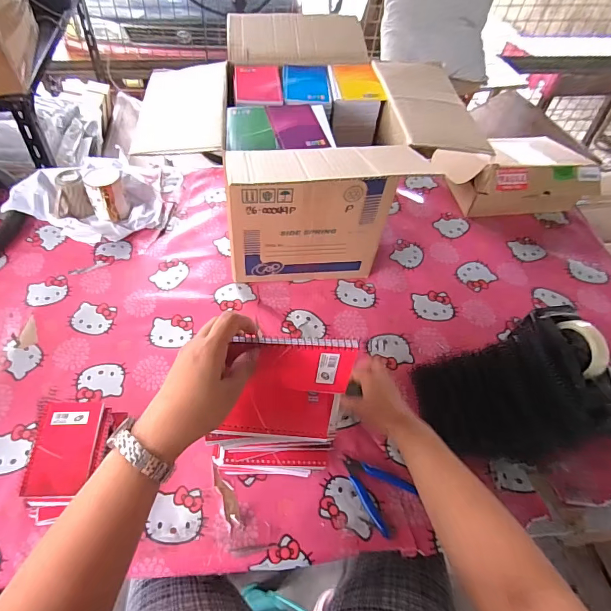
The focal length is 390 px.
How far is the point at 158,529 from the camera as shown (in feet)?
1.679

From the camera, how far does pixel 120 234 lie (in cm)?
83.7

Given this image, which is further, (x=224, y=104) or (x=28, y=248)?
(x=28, y=248)

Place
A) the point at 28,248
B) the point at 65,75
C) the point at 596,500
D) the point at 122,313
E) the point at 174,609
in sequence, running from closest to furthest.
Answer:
the point at 174,609 < the point at 596,500 < the point at 122,313 < the point at 28,248 < the point at 65,75

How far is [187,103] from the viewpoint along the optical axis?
66.1cm

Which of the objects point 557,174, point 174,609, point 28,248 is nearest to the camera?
point 174,609

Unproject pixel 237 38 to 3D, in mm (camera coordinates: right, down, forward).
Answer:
(-133, -508, 768)

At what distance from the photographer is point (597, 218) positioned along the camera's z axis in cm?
116.0

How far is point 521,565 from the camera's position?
1.228 feet

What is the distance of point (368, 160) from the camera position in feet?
1.786

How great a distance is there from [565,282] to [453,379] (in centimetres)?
42.4

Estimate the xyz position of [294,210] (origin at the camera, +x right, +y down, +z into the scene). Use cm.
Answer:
(-2.1, -15.9, 67.2)

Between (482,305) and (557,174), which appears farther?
(557,174)

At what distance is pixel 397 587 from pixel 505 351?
0.378 meters

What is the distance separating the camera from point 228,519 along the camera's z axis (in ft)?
1.729

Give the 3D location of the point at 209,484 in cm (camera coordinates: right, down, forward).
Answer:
(-14.1, 26.1, 55.3)

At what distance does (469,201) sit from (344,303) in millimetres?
420

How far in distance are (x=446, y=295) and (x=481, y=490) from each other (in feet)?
1.484

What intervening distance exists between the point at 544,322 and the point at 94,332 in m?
0.782

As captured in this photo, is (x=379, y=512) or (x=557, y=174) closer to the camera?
(x=379, y=512)

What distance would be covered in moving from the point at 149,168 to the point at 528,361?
3.041ft

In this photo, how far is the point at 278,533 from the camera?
1.732 feet

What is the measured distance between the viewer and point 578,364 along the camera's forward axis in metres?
0.658
